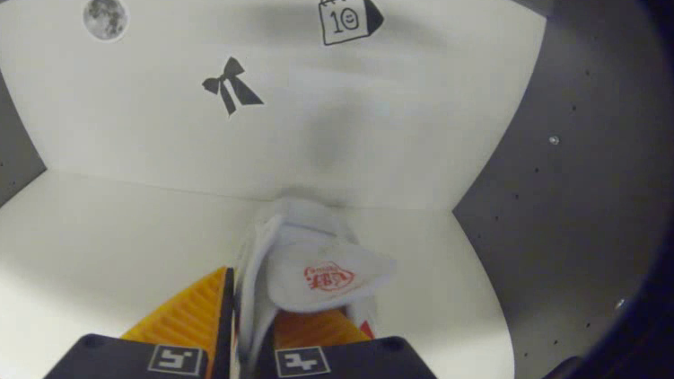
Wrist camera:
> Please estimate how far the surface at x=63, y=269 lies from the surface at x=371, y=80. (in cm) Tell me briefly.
About 28.5 centimeters.
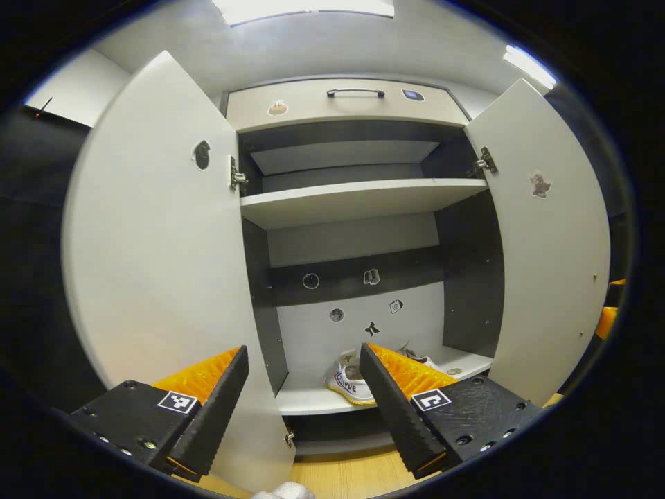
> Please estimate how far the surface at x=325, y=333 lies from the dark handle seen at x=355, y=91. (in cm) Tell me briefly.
About 66.3 centimeters.
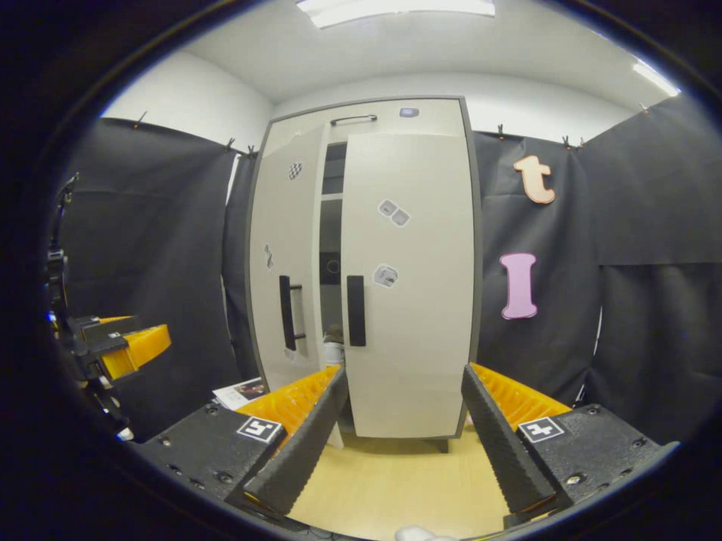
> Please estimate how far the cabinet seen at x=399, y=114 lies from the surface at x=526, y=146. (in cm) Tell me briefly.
About 83.5 centimeters.
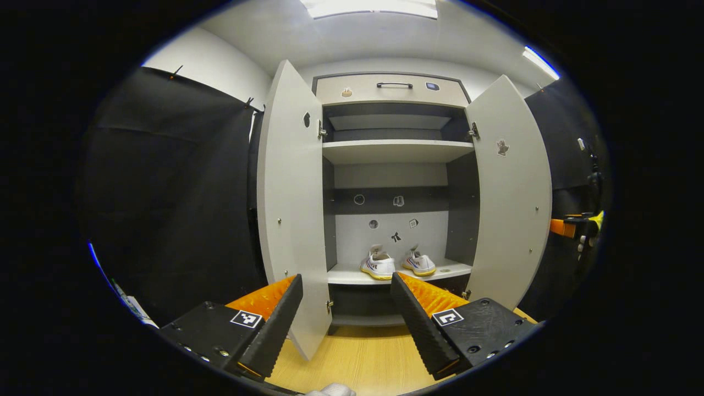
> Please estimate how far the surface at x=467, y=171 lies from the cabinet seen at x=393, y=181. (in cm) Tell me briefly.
About 30.5 centimeters.
